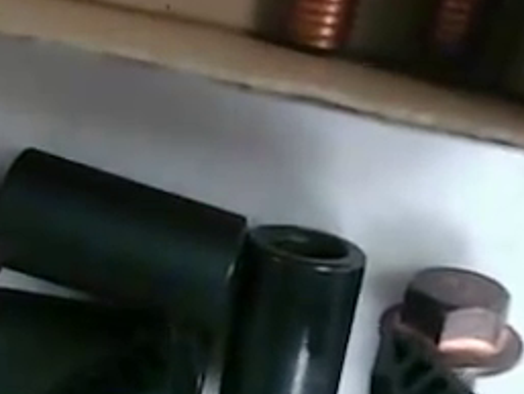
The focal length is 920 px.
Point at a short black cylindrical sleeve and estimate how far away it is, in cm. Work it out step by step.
Location: (290, 343)
Edges: (227, 339), (343, 364)
Span in the image = √((343 − 227)² + (364 − 339)²) = 119 px
Physical span ≈ 1.7 cm
Depth = focal length × physical span / span in the image = 920 × 1.7 / 119 = 13.1 cm
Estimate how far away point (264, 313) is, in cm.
12.5
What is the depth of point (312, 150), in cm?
13.3
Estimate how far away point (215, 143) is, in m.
0.134
